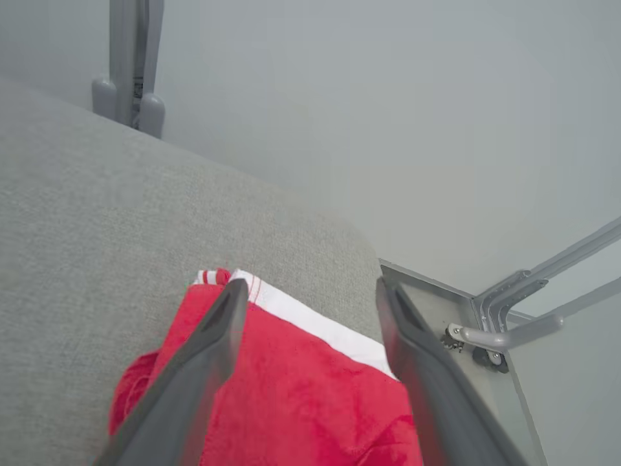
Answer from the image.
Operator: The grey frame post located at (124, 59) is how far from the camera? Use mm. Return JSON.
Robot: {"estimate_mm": 510}
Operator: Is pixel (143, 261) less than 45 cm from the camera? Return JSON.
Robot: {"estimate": true}
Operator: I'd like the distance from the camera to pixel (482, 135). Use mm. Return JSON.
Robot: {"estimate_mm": 557}
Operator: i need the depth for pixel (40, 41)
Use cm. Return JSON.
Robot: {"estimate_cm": 48.7}
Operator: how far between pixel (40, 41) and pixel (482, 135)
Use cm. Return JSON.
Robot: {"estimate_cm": 72.2}
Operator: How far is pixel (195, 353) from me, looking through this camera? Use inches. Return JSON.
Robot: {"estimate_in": 2.9}
